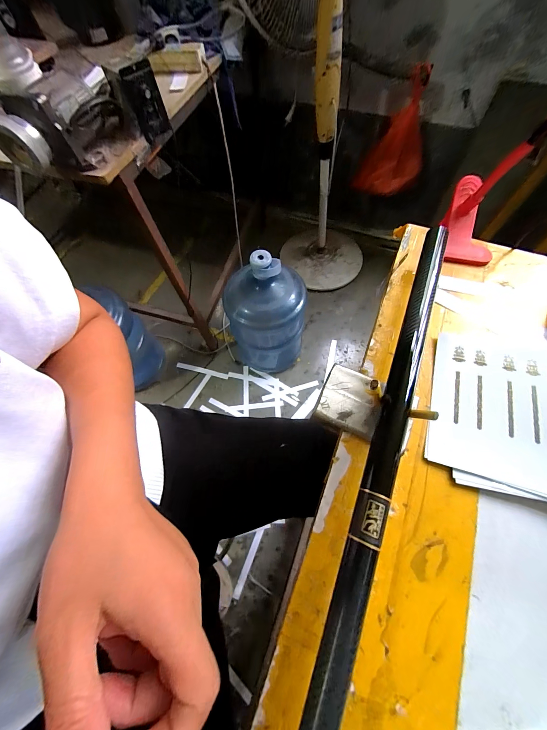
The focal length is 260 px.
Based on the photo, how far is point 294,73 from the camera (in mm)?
856

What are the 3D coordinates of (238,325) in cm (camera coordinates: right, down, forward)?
(-10.7, -12.1, 80.6)

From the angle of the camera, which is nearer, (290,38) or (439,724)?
(439,724)

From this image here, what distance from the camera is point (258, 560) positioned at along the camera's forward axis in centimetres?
78.9

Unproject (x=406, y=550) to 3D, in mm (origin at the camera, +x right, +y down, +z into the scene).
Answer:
(99, 137, 194)

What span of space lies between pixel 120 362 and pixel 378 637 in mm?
295

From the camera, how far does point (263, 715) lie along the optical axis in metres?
0.16

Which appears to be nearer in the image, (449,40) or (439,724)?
(439,724)

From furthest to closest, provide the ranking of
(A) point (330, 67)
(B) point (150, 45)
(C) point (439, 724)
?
(A) point (330, 67), (B) point (150, 45), (C) point (439, 724)

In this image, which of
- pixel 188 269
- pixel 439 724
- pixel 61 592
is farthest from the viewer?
pixel 188 269

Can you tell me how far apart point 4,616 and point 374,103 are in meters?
1.42

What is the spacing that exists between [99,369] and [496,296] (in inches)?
16.36

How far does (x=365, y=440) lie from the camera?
0.750ft

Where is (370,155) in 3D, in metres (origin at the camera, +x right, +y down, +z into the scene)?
(0.377, -0.813, 1.016)

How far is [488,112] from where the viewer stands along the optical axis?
2.762 feet

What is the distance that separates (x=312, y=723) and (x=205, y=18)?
1235 mm

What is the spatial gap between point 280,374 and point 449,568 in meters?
0.86

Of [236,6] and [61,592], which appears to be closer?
[61,592]

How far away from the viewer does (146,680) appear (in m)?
0.14

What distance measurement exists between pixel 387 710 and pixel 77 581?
0.20m

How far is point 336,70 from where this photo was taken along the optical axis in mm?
684

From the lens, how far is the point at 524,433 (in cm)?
22.0

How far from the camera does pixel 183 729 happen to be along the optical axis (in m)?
0.12
